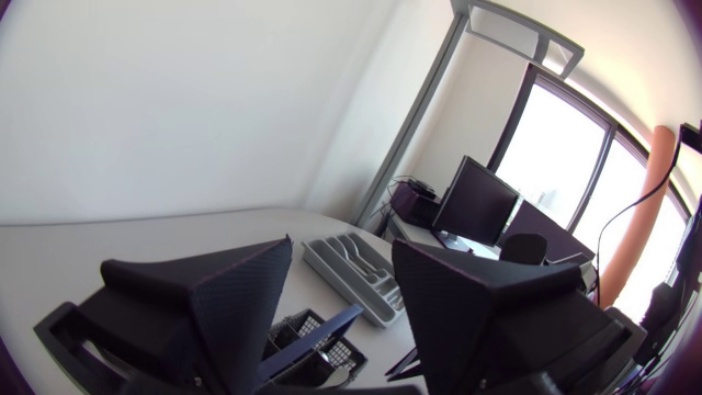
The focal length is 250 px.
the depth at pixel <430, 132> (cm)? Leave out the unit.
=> 228.2
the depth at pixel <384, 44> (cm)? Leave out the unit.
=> 99.3
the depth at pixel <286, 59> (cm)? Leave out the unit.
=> 67.8
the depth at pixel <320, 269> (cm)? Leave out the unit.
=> 69.1
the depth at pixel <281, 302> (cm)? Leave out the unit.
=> 53.6
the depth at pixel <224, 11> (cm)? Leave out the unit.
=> 44.6
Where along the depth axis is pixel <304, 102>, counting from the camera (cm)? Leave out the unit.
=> 83.0
